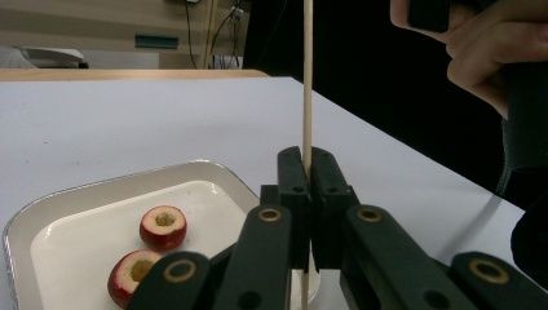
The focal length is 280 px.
Input: how much deeper in the frame is the spot at pixel (70, 181) than the shallow white tray seen at (39, 207)
No need to be exact.
Output: 4 cm
Input: how much deeper in the frame is the spot at pixel (425, 231) than the spot at pixel (85, 176)
No need to be exact.
Output: 5 cm
Input: how much deeper in the frame is the spot at pixel (266, 109) than the spot at pixel (132, 200)
No need to be exact.
Output: 22 cm
Input: how much deeper in the frame is the spot at pixel (184, 44) than the spot at pixel (53, 89)
No need to be exact.
Output: 115 cm
